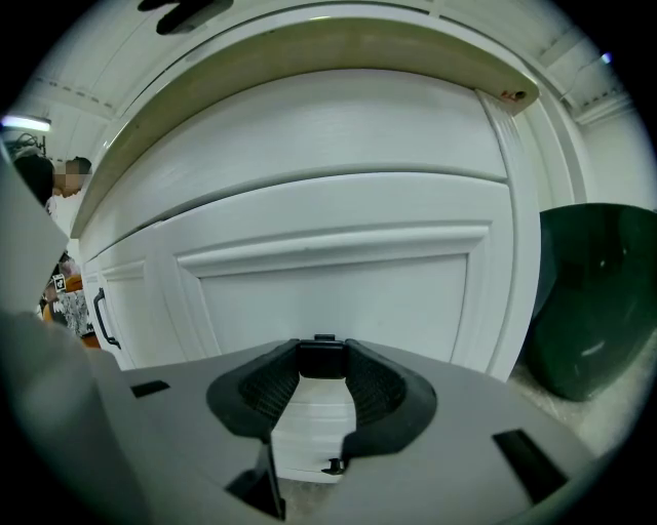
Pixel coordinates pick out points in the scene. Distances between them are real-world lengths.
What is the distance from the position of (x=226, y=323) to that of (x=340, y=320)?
0.086 meters

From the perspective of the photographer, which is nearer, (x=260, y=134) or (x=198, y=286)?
(x=260, y=134)

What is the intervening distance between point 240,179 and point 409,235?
10.5 cm

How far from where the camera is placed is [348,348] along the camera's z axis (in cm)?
9.8

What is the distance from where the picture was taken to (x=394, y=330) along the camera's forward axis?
0.096 metres

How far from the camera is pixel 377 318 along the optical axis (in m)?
0.095

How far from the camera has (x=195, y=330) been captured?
0.102 m

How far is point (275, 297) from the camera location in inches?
3.80

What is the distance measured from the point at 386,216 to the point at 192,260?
0.131m

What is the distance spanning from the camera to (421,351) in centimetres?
10.5

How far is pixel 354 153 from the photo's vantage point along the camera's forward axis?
0.240 ft

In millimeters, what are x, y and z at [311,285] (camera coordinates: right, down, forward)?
(-9, 12, 94)

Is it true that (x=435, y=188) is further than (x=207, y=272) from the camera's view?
No

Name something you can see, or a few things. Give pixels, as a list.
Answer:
- dark green bin [602, 298]
- black drawer handle [101, 314]

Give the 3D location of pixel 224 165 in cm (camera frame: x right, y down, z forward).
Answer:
(-6.7, -6.7, 8.1)

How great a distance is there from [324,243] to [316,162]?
46mm

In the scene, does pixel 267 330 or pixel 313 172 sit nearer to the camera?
pixel 313 172

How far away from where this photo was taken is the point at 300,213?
0.270 feet
